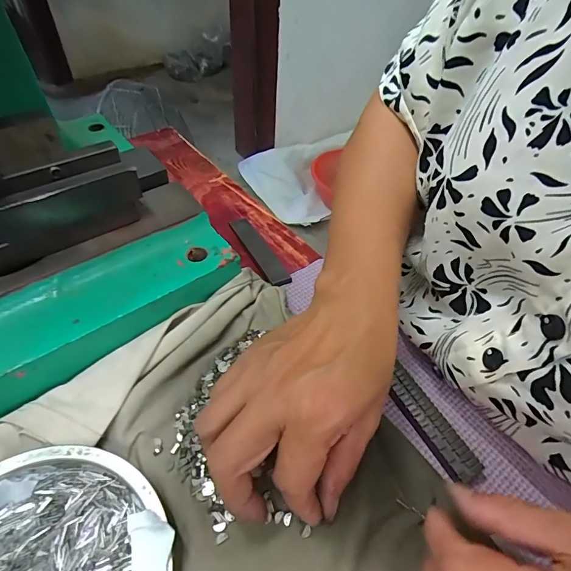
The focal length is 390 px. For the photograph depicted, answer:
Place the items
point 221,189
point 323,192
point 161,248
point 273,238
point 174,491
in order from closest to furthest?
point 174,491 < point 161,248 < point 273,238 < point 221,189 < point 323,192

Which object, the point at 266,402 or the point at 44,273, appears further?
the point at 44,273

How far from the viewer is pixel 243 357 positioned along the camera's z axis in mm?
216

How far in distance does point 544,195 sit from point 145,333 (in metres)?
0.24

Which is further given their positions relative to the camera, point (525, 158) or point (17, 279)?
point (17, 279)

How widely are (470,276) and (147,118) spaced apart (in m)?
1.01

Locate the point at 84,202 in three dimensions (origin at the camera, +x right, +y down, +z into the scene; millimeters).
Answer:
(-125, -52, 241)

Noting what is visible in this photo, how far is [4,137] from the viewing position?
218mm

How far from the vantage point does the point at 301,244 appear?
1.236 feet

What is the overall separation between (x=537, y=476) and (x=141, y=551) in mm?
232

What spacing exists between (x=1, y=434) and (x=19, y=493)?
0.114ft

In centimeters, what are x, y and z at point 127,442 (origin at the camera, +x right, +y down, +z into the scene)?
(-9.3, 9.3, 22.8)

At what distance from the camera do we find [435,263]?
0.820 feet

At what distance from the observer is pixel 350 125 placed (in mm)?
2101

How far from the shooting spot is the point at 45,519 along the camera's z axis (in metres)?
0.20

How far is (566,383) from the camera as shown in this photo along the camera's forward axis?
0.18m

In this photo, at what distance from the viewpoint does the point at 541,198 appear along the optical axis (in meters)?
0.18

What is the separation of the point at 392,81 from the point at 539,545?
0.980 feet

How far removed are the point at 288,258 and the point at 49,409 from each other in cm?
22.0

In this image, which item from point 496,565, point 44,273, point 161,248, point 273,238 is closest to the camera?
point 496,565

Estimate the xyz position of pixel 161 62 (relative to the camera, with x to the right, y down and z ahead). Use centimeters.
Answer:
(-75.2, -134.8, 233.5)

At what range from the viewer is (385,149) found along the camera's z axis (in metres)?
0.29
